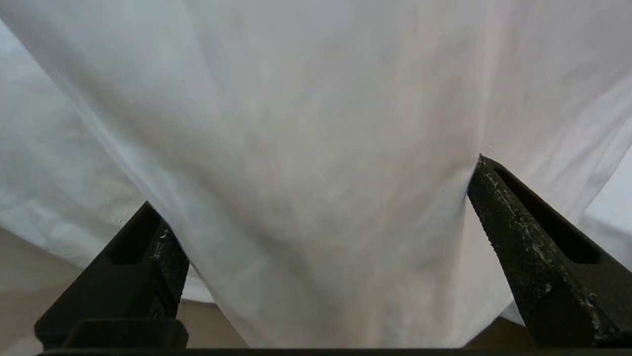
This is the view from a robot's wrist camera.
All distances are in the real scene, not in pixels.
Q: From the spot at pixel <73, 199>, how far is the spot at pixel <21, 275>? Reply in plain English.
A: Between the spot at pixel <73, 199> and the spot at pixel <21, 275>, the distance is 39.6 cm.
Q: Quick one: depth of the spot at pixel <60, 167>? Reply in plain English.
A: The distance between the lens and the spot at pixel <60, 167> is 42.5 cm.
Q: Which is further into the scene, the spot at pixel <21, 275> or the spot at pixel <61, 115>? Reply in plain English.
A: Comparing how far the spot at pixel <21, 275> and the spot at pixel <61, 115> are from the camera, the farther is the spot at pixel <21, 275>.
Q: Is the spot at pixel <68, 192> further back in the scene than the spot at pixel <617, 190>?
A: Yes
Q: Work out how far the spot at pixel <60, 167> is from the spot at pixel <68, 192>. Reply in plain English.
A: Measured in 3D, the distance from the spot at pixel <60, 167> to the spot at pixel <68, 192> is 3.9 cm.
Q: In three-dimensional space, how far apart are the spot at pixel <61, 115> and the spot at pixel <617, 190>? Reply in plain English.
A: In the real scene, the spot at pixel <61, 115> and the spot at pixel <617, 190> are separated by 59.6 cm, point to point.
